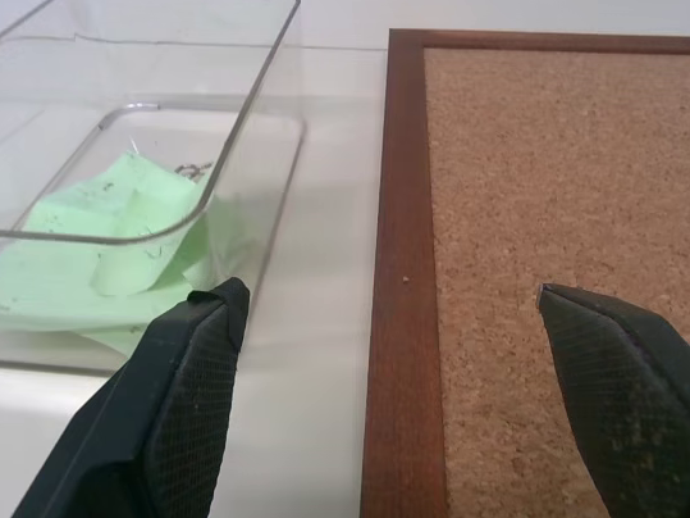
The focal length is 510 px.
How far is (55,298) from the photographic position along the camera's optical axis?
0.514 ft

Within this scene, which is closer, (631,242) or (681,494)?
(681,494)

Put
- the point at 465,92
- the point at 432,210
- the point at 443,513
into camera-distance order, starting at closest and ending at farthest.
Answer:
the point at 443,513
the point at 432,210
the point at 465,92

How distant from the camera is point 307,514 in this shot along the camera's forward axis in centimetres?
11.7

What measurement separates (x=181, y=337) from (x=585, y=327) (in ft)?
0.213

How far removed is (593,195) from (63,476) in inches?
7.12

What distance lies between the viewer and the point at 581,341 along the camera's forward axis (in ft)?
0.277

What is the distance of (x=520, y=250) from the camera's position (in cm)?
16.4

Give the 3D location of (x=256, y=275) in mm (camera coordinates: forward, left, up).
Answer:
(180, 31, -6)

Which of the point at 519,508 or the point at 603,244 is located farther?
the point at 603,244

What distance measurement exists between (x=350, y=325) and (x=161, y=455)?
10.2 cm

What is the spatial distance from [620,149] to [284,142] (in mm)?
139

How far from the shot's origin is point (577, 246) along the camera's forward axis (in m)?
0.163

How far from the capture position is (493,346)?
0.138m

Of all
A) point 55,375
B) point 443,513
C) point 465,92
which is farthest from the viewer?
point 465,92

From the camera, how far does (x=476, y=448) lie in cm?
11.8

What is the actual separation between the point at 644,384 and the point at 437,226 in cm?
11.3

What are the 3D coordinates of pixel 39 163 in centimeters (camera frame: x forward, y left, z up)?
(22.6, 13.8, 4.3)

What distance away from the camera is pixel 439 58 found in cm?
27.0

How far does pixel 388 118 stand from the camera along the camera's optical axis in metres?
0.229

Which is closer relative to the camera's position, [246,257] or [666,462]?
[666,462]

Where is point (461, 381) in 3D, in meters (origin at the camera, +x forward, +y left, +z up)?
(0.131, -0.030, -0.032)

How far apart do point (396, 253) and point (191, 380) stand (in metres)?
0.106
